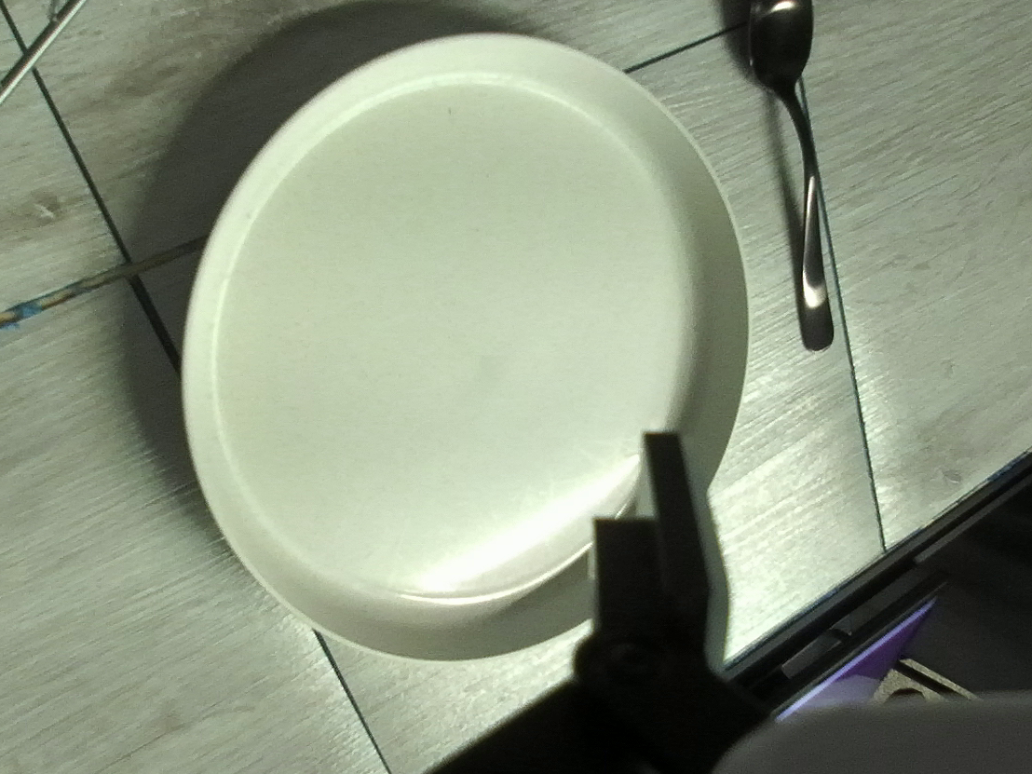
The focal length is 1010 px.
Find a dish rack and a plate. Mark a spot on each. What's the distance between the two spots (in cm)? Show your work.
Dish rack: pixel (10, 73), depth ≈ 29.6 cm
Plate: pixel (469, 306), depth ≈ 41.2 cm
Gap in the image plane ≈ 13.3 cm
Depth gap = 41.2 - 29.6 = 11.6 cm
Distance = √(gap in the image plane² + depth gap²) = √(13.3² + 11.6²) = 17.6 cm
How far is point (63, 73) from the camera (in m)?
0.319
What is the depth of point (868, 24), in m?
0.484
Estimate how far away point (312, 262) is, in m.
0.372
